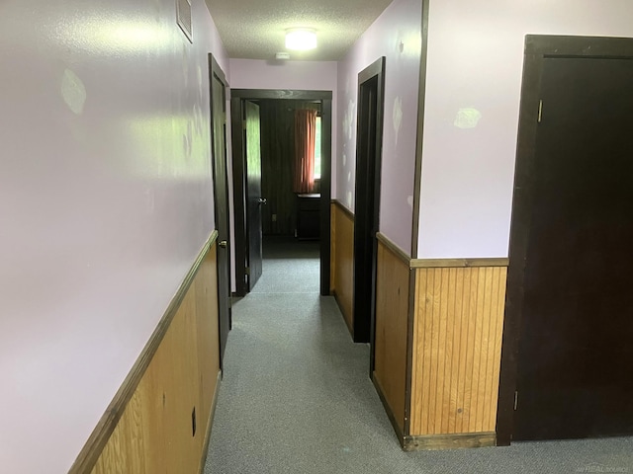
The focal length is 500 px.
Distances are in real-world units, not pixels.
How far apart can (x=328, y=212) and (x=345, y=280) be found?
863 mm

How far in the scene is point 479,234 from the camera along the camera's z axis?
2414 millimetres

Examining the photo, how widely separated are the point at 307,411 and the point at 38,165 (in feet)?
8.12

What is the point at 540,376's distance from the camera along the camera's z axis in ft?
8.41

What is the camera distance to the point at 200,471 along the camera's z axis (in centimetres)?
227

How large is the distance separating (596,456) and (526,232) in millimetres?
1182

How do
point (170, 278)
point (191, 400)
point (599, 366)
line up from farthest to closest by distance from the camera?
1. point (599, 366)
2. point (191, 400)
3. point (170, 278)

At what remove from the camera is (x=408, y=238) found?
2494mm

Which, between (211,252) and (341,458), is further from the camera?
(211,252)

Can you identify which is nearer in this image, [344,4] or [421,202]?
[421,202]

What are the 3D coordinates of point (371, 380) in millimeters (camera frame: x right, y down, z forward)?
(360, 944, 3305)

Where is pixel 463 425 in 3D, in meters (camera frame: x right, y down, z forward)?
(0.75, 0.96, 2.57)

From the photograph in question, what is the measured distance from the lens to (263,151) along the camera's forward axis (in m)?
7.86

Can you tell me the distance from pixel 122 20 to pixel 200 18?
1548mm

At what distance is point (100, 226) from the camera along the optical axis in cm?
99

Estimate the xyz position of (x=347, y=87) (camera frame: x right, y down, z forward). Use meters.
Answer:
(0.26, -1.27, 4.26)

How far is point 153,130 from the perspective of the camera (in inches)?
58.1

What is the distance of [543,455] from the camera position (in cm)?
251

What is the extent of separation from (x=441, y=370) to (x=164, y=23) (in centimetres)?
197

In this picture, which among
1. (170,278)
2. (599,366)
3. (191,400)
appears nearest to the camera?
(170,278)

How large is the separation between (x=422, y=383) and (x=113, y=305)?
1.85 metres

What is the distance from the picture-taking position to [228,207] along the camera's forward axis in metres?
4.73

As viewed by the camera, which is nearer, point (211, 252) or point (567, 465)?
point (567, 465)
